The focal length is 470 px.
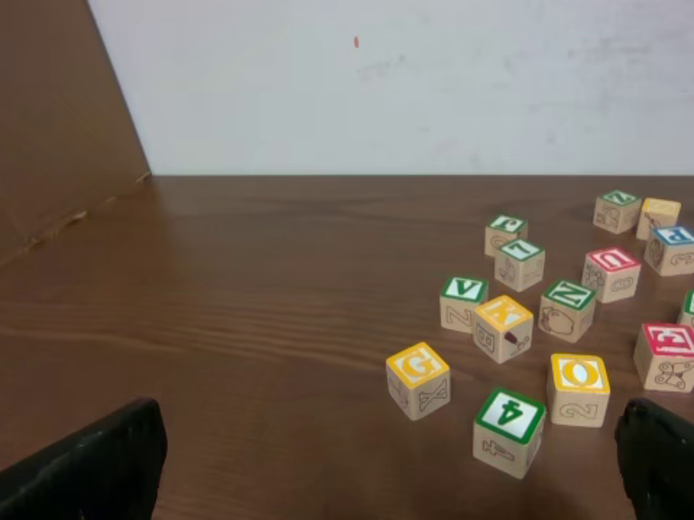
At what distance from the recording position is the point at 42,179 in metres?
0.59

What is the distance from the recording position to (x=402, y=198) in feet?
1.83

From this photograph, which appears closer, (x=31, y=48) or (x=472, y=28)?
(x=472, y=28)

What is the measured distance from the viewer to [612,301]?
35.2 cm

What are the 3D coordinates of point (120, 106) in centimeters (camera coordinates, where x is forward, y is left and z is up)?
(69.4, 32.0, 21.9)

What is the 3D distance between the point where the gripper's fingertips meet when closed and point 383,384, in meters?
0.23

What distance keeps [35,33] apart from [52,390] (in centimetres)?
44.6

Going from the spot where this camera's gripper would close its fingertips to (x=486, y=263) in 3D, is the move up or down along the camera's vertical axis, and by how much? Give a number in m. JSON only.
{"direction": "up", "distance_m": 0.031}

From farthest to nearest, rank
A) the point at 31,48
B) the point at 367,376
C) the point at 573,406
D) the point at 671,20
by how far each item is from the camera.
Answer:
the point at 31,48, the point at 671,20, the point at 367,376, the point at 573,406

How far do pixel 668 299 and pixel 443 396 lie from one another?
0.674ft

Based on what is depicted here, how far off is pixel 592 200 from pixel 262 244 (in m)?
0.36

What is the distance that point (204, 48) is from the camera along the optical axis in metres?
0.62

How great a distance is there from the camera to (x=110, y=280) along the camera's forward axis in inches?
19.07

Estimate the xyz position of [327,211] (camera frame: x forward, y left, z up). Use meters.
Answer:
(0.557, 0.022, 0.057)

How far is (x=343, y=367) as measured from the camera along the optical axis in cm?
33.6

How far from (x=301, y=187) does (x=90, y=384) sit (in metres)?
0.35

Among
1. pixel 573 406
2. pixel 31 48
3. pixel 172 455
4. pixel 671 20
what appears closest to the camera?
pixel 573 406

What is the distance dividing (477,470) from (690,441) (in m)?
0.20

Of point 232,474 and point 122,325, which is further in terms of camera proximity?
point 122,325

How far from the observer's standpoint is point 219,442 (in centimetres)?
29.6

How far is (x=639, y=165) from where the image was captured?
532 millimetres

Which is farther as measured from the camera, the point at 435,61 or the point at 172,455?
the point at 435,61

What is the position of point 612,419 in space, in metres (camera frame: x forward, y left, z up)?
(0.266, -0.158, -0.095)

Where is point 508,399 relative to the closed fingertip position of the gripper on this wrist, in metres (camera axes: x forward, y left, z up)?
(0.160, -0.083, -0.044)

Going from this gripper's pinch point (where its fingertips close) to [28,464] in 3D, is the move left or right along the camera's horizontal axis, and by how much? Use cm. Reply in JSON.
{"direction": "left", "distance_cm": 5.2}

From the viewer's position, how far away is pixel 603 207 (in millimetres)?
435

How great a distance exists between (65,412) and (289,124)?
0.43 metres
